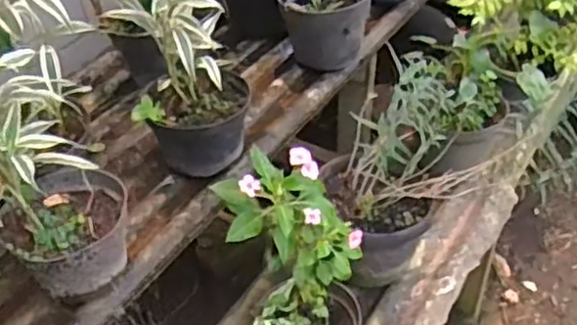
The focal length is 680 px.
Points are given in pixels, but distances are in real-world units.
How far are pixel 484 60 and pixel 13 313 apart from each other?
1035 millimetres

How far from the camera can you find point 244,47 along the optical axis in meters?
1.518

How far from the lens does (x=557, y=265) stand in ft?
6.567

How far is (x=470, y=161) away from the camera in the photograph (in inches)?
56.24

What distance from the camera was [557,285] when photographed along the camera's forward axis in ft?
6.350

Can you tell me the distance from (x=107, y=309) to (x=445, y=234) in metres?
0.773

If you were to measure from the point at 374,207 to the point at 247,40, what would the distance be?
483 mm

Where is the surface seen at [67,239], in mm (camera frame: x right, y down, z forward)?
(-300, 104, 919)

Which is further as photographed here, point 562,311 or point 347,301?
point 562,311

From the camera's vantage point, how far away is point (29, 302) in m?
1.003

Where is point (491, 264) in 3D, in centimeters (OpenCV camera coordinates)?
(60.0, 30.2, 201.1)

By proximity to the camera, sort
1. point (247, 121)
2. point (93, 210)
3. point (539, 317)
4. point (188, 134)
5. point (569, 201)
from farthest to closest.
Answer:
point (569, 201) → point (539, 317) → point (247, 121) → point (188, 134) → point (93, 210)

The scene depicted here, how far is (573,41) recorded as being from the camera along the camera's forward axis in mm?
1677

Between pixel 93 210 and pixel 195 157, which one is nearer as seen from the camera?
pixel 93 210

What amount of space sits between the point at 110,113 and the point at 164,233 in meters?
0.381

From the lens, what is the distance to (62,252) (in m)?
0.883

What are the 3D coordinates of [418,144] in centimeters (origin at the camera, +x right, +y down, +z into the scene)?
(22.9, -3.2, 120.2)

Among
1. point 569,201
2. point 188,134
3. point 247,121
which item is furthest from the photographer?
point 569,201

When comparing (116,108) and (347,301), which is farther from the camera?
(116,108)

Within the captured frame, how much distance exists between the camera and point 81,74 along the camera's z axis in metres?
1.453

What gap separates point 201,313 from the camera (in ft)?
6.245

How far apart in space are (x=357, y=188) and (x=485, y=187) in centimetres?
37.7

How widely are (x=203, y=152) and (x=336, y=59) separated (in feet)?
1.304
